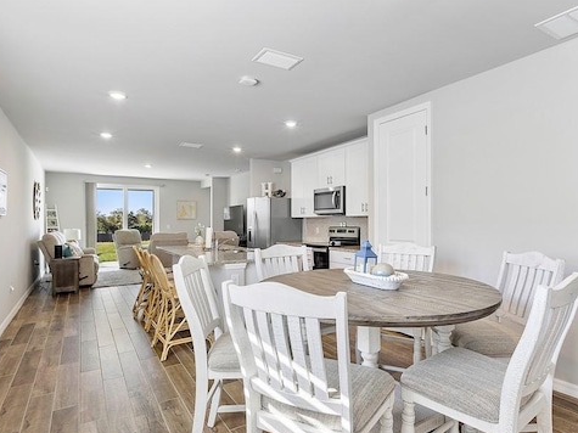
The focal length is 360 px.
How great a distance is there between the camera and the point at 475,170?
295cm

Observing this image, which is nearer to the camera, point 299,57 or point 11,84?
point 299,57

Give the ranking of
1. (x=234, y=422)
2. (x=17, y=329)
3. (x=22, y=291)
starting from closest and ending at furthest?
(x=234, y=422), (x=17, y=329), (x=22, y=291)

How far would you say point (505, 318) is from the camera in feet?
7.18

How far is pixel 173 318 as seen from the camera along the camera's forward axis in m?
3.39

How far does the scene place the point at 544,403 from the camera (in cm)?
139

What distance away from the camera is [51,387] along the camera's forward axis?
264 cm

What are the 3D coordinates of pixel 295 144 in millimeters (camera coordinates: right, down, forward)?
(111, -1128, 5717)

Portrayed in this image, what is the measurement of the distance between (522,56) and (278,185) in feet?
16.3

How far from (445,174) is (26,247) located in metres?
6.13

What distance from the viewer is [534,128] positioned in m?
2.55

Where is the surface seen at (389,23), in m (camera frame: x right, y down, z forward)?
(0.62, -1.17, 2.19)

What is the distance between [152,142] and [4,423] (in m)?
4.31

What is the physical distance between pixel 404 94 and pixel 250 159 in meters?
4.10

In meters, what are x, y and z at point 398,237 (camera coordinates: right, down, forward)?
(1.13, 0.22, 3.67)

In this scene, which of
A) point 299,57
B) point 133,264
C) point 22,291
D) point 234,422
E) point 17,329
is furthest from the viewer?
point 133,264

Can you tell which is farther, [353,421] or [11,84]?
[11,84]

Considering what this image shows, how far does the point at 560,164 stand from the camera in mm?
2402

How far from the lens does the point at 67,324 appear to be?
168 inches

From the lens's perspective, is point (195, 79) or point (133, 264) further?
point (133, 264)

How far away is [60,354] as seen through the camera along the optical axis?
3295 millimetres

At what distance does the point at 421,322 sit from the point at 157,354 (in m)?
2.63

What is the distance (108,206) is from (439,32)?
10.2 meters
